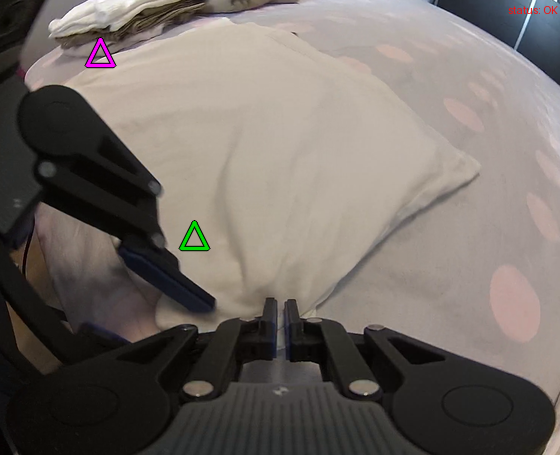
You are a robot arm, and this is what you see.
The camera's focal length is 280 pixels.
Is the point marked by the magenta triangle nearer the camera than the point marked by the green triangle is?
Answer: no
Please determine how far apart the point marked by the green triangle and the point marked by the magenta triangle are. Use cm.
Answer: about 47.1 cm
